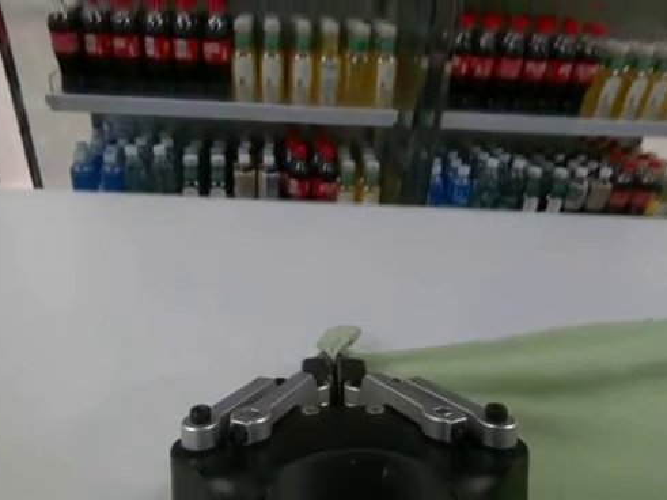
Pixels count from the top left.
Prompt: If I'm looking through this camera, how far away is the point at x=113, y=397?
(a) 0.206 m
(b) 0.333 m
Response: a

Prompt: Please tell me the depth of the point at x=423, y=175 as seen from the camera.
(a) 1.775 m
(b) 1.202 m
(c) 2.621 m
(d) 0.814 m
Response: b

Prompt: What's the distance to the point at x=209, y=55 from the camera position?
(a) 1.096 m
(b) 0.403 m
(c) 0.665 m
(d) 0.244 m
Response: a

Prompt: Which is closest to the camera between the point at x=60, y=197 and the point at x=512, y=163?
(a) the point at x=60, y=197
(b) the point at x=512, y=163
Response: a

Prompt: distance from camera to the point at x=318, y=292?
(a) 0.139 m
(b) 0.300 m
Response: b

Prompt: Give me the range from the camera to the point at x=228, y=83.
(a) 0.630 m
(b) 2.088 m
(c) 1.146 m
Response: c

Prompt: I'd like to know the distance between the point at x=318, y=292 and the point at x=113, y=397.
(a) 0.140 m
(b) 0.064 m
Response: a

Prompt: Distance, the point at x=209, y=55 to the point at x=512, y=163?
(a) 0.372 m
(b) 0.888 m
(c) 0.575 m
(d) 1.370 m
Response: b

